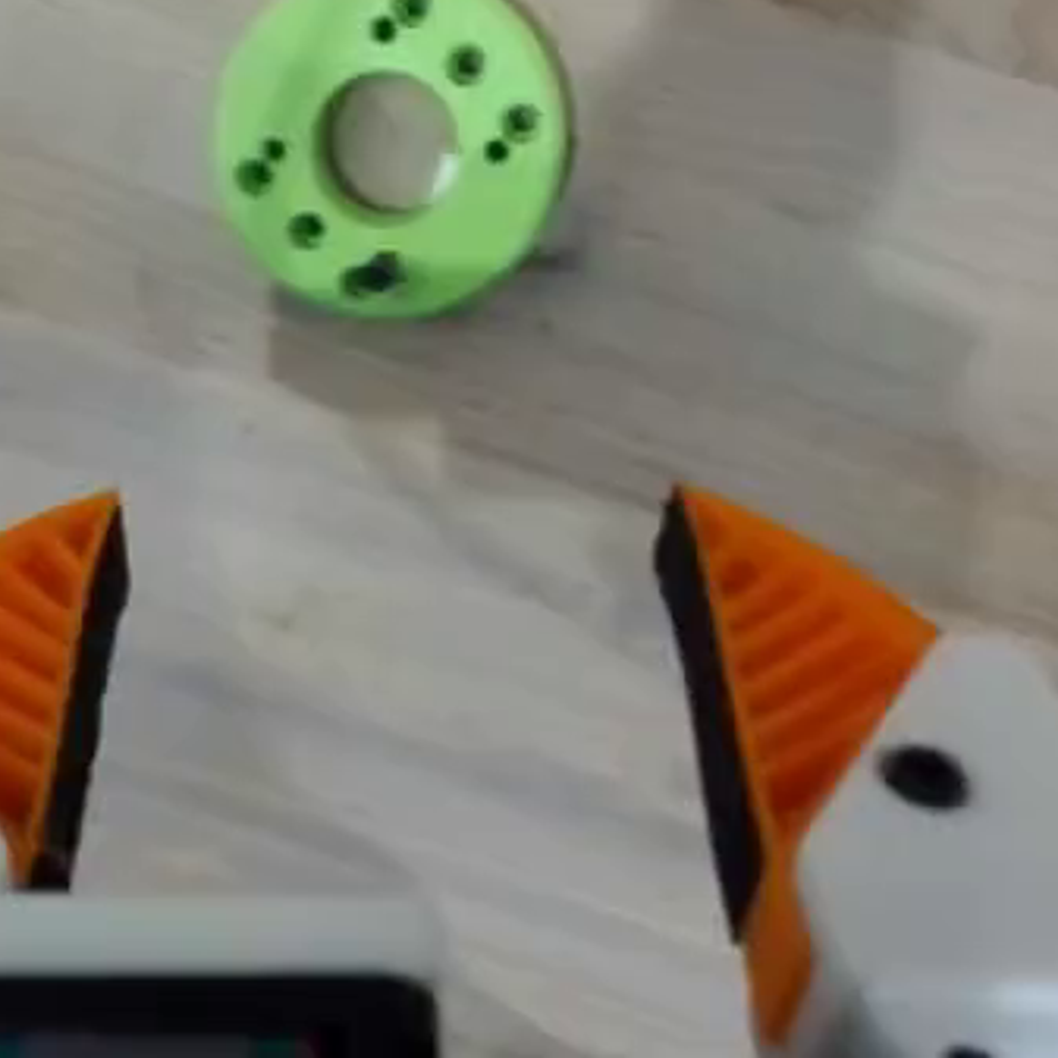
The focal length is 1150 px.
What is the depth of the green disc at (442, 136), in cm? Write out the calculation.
Actual size ≈ 8.9 cm
Endpoints: (218, 136), (569, 136)
Apparent size = 569 - 218 = 351 px
Depth = focal length × actual size / apparent size = 1150 × 8.9 / 351 = 29.2 cm
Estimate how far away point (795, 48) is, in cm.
28.4
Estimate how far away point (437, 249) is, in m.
0.295
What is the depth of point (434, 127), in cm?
30.2
